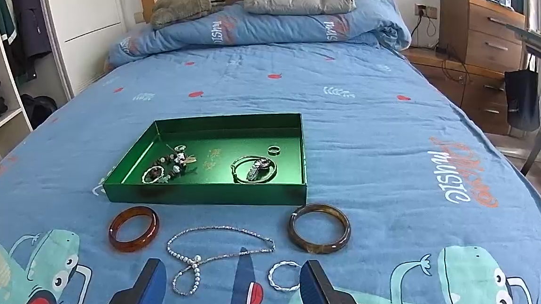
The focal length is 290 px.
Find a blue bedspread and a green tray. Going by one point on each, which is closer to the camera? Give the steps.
Blue bedspread: pixel (454, 243), depth ≈ 27.6 cm
Green tray: pixel (222, 139), depth ≈ 53.7 cm
Comparison: 27.6 < 53.7
Closer to the camera: blue bedspread
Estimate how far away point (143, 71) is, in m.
1.14
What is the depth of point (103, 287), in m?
0.31
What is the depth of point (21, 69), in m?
1.14
